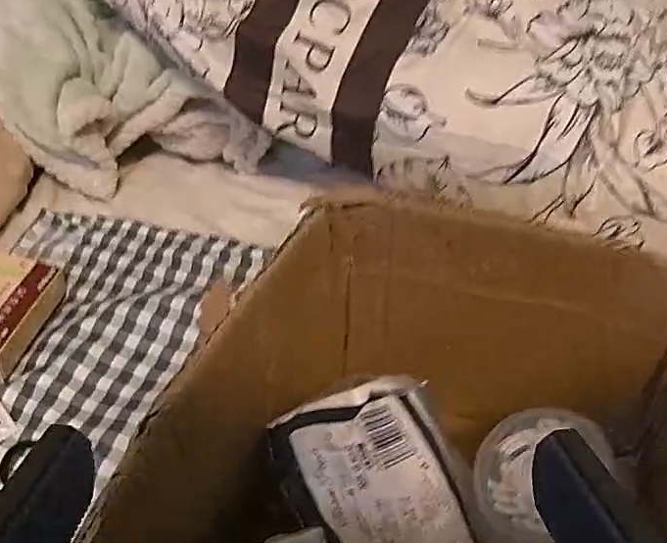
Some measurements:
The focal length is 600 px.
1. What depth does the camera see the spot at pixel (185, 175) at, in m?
0.610 m
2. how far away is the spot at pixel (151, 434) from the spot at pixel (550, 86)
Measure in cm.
39.4 cm
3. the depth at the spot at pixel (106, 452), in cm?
34.4 cm
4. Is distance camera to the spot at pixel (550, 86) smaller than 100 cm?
yep
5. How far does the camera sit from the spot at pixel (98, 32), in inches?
22.3 in
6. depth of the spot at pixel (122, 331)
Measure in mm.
421 mm
